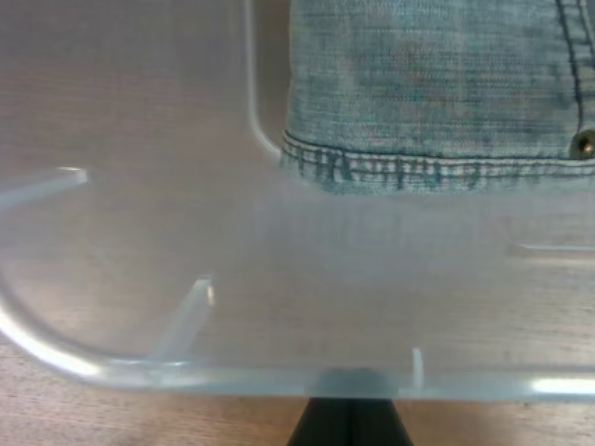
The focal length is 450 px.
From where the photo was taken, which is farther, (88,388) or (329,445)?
(88,388)

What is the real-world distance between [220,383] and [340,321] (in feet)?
0.240

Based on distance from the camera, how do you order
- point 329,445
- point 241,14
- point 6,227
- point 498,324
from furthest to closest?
point 6,227 → point 498,324 → point 241,14 → point 329,445

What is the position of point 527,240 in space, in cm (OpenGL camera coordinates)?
(10.6, -0.8, -19.6)

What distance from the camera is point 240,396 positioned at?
242mm

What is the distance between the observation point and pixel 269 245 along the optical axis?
0.215 metres

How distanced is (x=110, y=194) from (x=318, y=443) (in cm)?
18.5

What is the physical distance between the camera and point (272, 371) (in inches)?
9.26

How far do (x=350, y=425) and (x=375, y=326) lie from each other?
0.510 ft

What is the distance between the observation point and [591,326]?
8.02 inches

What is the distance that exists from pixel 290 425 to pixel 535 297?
0.144m

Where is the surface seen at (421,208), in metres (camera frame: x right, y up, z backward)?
(0.056, 0.007, -0.200)

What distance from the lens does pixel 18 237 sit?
0.232m

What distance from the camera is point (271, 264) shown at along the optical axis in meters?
0.218

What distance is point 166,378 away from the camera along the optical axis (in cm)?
24.5

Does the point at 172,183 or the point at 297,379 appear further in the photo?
the point at 297,379

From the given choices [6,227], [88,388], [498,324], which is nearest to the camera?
[498,324]

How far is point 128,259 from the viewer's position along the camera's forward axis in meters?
0.228

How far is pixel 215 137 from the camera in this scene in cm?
20.4

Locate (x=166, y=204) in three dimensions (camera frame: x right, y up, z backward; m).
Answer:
(-0.059, 0.009, -0.216)

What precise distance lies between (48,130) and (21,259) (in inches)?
2.63

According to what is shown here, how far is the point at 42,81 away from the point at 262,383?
17.3 centimetres
